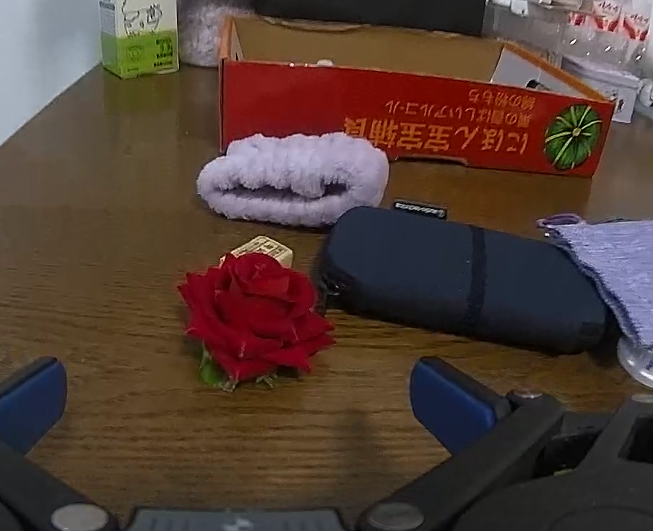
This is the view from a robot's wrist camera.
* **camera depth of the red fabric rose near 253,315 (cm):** 19.5
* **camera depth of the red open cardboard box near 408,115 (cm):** 37.8
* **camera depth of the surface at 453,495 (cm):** 7.1
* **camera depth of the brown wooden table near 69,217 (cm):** 28.9
